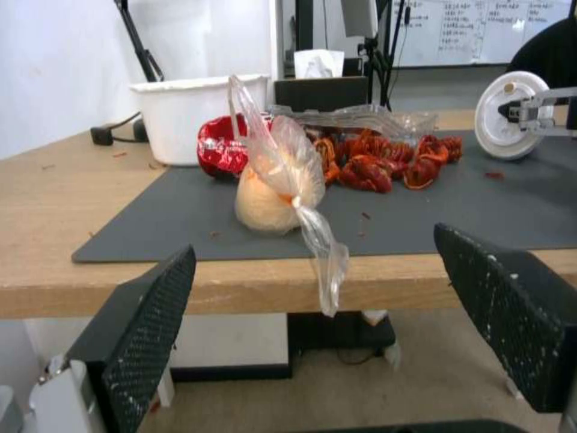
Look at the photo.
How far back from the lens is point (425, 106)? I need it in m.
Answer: 2.686 meters
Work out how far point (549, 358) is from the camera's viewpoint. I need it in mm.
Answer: 68 millimeters
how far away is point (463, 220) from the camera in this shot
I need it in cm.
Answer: 27.5 centimeters
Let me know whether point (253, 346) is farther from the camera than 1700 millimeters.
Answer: no
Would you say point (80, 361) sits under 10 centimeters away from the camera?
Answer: yes
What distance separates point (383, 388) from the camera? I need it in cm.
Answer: 107.0 centimeters
